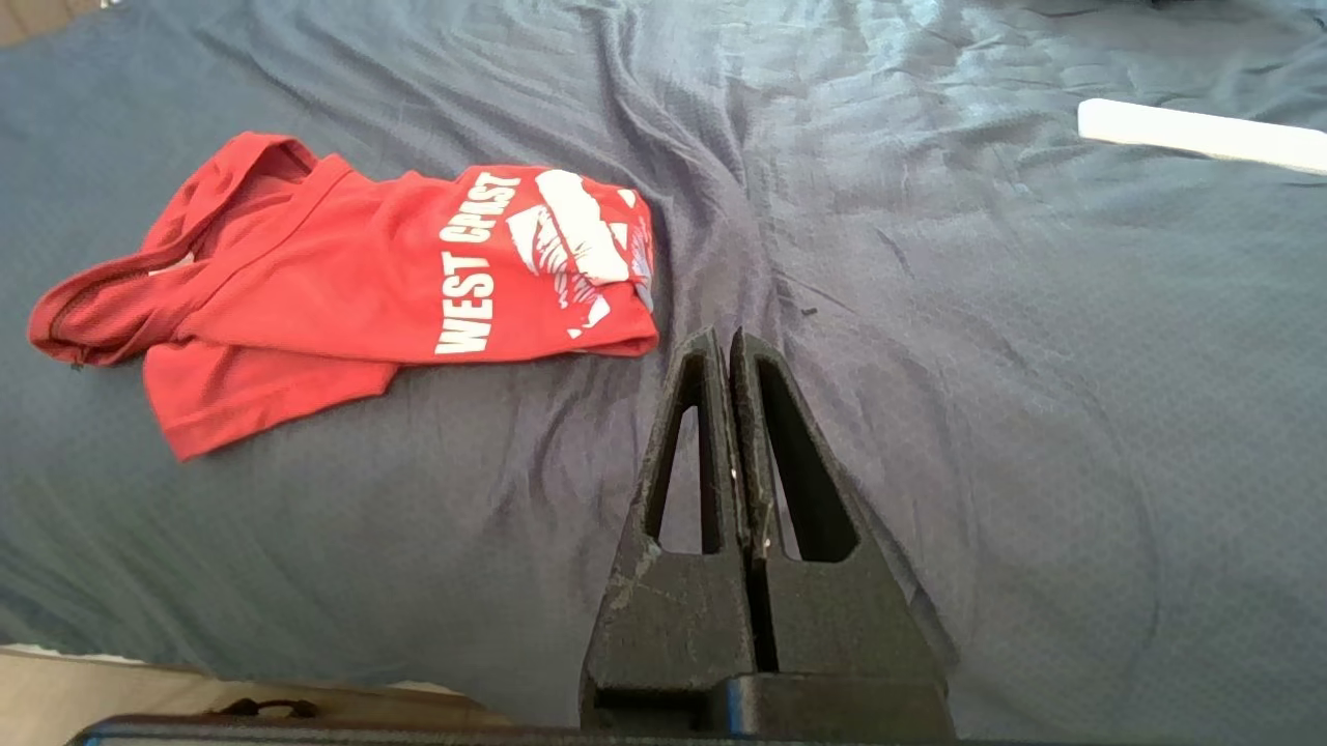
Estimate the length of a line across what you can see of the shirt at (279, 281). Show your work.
Physical span: about 31.8 cm
Edge pixels: (30, 339), (642, 197)
Span in the image = sqrt((642 - 30)^2 + (339 - 197)^2) = 628 px
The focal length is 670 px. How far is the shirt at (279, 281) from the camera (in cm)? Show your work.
Depth = focal length * physical span / span in the image = 670 * 31.8 / 628 = 33.9 cm
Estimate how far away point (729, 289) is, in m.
0.39
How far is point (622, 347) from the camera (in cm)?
34.3
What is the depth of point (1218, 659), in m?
0.28
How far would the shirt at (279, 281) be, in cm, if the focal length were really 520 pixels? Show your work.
Depth = focal length * physical span / span in the image = 520 * 31.8 / 628 = 26.3 cm
